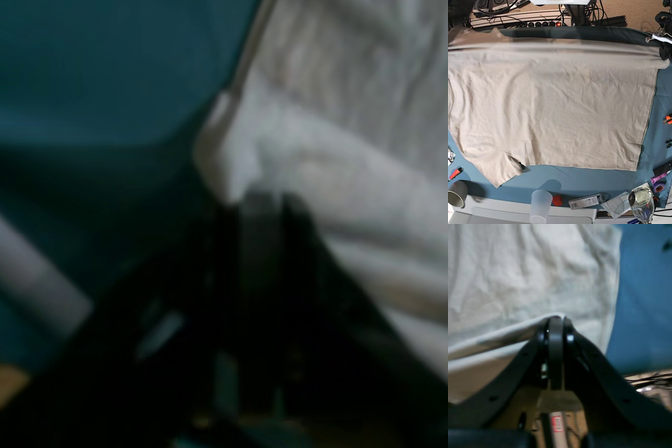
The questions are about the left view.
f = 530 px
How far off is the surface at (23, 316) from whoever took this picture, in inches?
5.8in
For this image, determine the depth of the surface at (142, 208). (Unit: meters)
0.171m
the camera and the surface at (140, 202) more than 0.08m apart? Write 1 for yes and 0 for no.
1
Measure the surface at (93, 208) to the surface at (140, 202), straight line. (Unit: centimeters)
1.5cm
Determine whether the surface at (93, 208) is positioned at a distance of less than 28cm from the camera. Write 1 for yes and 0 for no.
1
